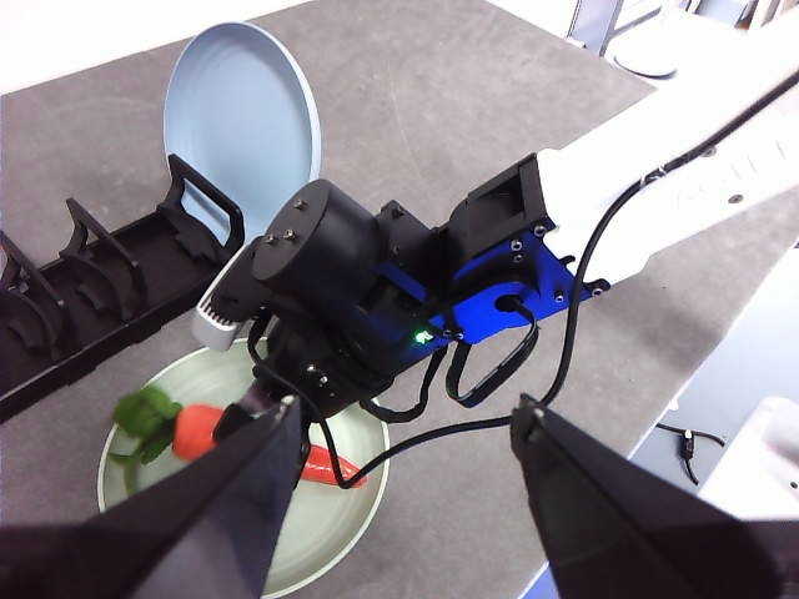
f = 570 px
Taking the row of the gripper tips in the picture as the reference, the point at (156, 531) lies below it.
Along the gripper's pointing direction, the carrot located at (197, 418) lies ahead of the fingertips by 0.232 m.
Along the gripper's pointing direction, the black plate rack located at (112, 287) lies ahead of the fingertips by 0.346 m.
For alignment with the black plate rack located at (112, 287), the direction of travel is left.
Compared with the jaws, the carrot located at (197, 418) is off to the left.
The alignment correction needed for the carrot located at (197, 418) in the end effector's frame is 0.149 m to the left and 0.147 m down.
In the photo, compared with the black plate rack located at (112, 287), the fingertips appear lower.
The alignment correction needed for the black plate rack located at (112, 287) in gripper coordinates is 0.253 m to the left and 0.089 m down.
